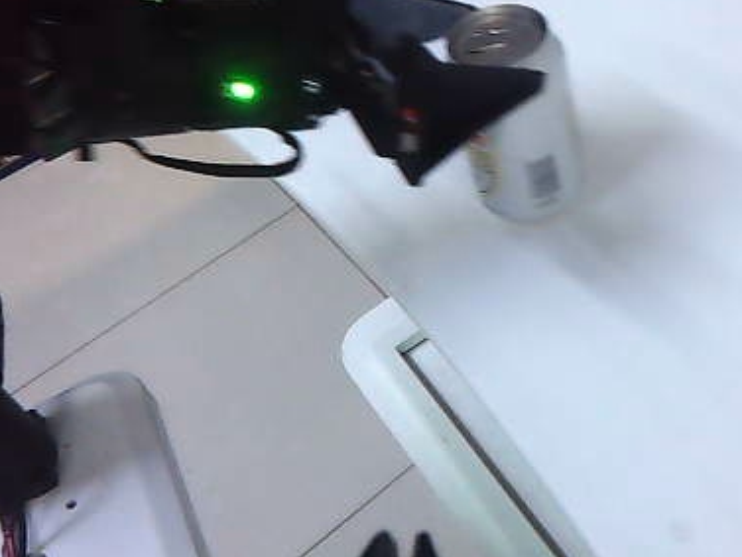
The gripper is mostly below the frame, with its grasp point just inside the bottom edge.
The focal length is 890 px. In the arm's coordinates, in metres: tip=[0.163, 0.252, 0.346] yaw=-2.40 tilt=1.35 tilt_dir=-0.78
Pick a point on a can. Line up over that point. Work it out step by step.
Can: pixel (520, 132)
Spot straight below the gripper: below the image
Error right in the image: about -0.023 m
Error up in the image: about 0.313 m
Image right, in the arm's axes = (cos(yaw), sin(yaw)) = (cos(-2.40), sin(-2.40)) = (-0.737, -0.675)
Image up, in the arm's axes = (-sin(yaw), cos(yaw)) = (0.675, -0.737)
Move = error right * image right + error up * image up = -0.023 * (-0.737, -0.675) + 0.313 * (0.675, -0.737) = (0.228, -0.215) m
Goal = tip + move = (0.163, 0.252) + (0.228, -0.215) = (0.391, 0.037) m
Distance to move = sqrt(0.228^2 + (-0.215)^2) = 0.313 m
Lined up before moving (within 0.02 m)? 0.313 >= 0.02, so no
